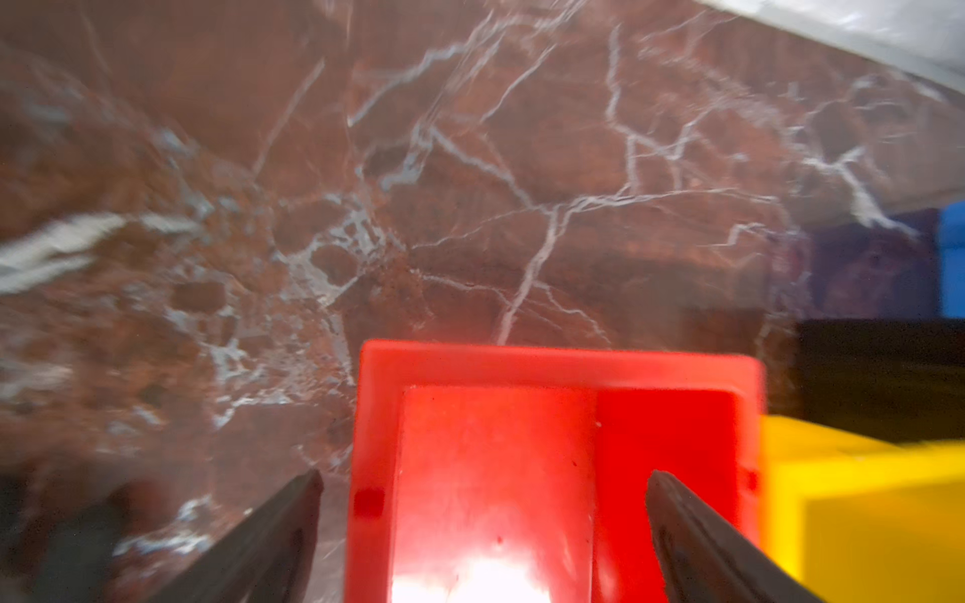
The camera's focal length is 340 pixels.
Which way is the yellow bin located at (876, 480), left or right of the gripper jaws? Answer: Right.
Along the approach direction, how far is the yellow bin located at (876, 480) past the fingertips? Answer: 0.012 m.
